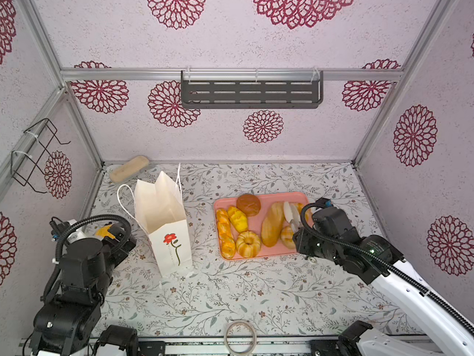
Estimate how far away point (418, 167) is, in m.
0.928
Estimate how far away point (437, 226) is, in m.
0.848
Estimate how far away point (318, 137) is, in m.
1.192
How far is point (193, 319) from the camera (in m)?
0.824
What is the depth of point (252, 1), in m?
0.795
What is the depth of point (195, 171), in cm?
121.1
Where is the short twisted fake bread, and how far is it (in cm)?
(239, 219), 100.6 cm
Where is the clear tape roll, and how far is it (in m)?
(254, 331), 0.780 m
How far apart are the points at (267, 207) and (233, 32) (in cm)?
61.9
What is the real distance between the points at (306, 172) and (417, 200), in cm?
41.3
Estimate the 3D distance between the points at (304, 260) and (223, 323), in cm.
34.9
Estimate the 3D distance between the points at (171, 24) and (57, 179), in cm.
64.7
